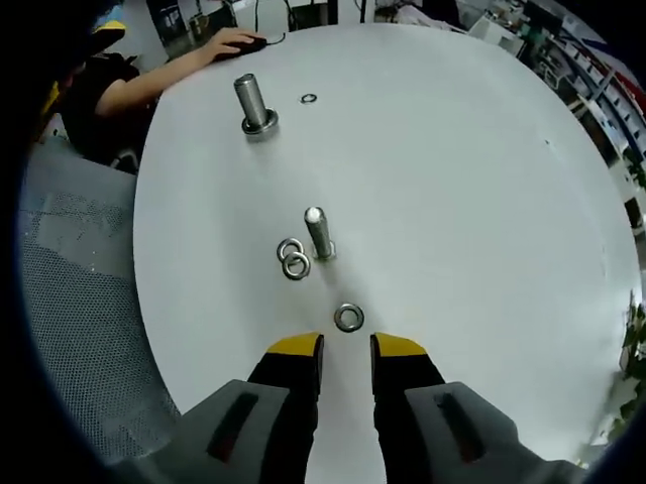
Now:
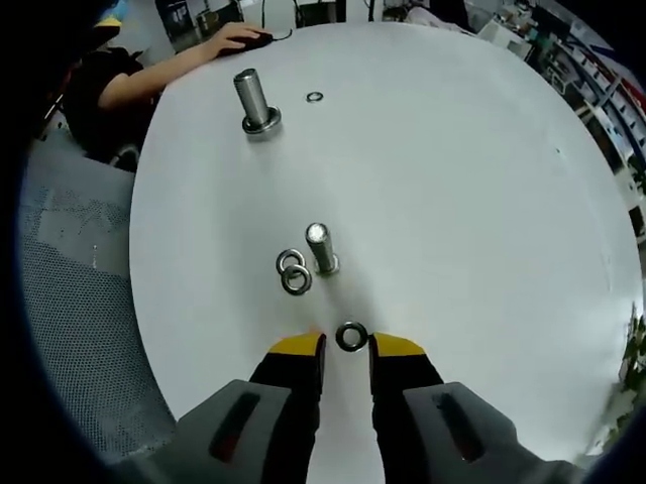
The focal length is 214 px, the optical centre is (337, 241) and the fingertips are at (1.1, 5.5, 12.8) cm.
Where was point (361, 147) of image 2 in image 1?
[354, 145]
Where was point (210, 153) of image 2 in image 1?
[211, 154]
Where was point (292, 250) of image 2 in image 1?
[291, 239]
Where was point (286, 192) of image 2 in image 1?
[283, 188]
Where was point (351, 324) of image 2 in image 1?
[348, 306]
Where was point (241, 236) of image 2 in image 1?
[242, 229]
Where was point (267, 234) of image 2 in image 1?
[265, 229]
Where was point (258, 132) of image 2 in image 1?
[257, 133]
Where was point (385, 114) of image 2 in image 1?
[376, 113]
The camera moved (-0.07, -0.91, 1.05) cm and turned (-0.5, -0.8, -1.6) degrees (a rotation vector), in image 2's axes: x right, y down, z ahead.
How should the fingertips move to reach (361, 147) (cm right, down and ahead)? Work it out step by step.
Match in image 1: (354, 145)
Lens distortion: small
Without the rotation = (354, 145) rotated by (0.5, 0.8, 1.6) degrees = (360, 143)
Parallax in y = 143 - 147 = -4 px, too small to triangulate
Depth ≈ 16.5 cm
Right of the camera ≈ 2.0 cm
Down from the camera ≈ -7.8 cm
From the fingertips = (right, down, depth) - fingertips = (2.0, -7.8, 16.5) - (1.1, 5.5, 12.8) = (0.9, -13.3, 3.7) cm
If I closed now, would that point be between the fingertips? no
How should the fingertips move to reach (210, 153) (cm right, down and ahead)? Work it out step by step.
Match in image 1: (211, 154)
Lens distortion: too large to triangulate
Depth ≈ 17.1 cm
Right of the camera ≈ -12.6 cm
Down from the camera ≈ -8.7 cm
From the fingertips = (right, down, depth) - fingertips = (-12.6, -8.7, 17.1) - (1.1, 5.5, 12.8) = (-13.7, -14.2, 4.3) cm
If I closed now, would that point be between the fingertips? no
